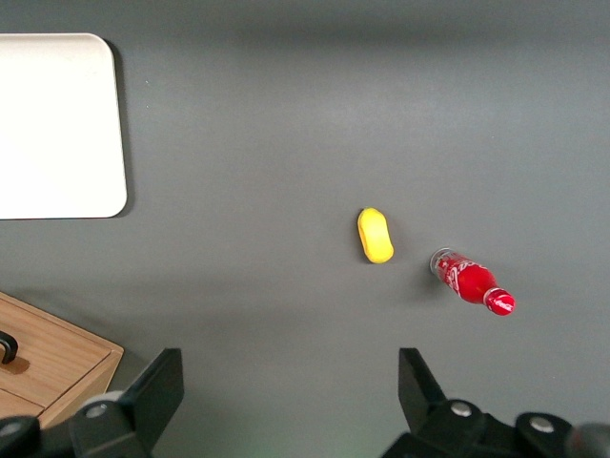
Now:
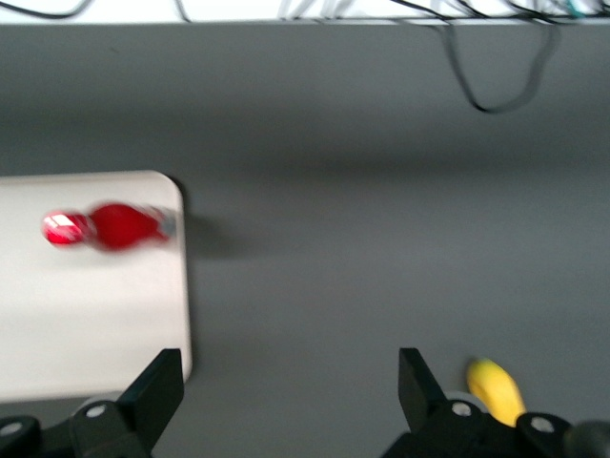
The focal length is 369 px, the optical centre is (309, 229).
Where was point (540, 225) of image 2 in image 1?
[430, 98]
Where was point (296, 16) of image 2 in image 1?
out of view
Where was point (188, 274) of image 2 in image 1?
[123, 128]
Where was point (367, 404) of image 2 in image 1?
[270, 243]
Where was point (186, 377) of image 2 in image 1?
[124, 212]
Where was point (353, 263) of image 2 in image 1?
[261, 124]
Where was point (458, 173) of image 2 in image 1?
[358, 47]
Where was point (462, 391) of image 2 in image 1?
[351, 238]
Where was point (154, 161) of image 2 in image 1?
[91, 27]
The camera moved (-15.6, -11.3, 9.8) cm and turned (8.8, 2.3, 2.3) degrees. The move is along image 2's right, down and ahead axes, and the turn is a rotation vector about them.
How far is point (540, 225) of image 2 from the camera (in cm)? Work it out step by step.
In image 1: (430, 98)
Lens distortion: small
With the camera's turn undone = (430, 98) rotated by (-8.8, -2.3, -2.3) degrees = (405, 156)
Parallax in x = 405 − 540 = -135 px
Pixels from centre = 405 − 309 = 96 px
Depth = (focal length × move right − pixels from centre × move ahead) ÷ parallax = (369 × (-15.6) − 96 × 9.8) ÷ (-135) = (-5756.4 − 940.8) ÷ (-135) = -6697.2 ÷ (-135) = 49.6 cm
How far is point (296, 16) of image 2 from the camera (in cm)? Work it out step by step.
In image 1: out of view, so can't triangulate
Depth by eye ≈ 47.1 cm
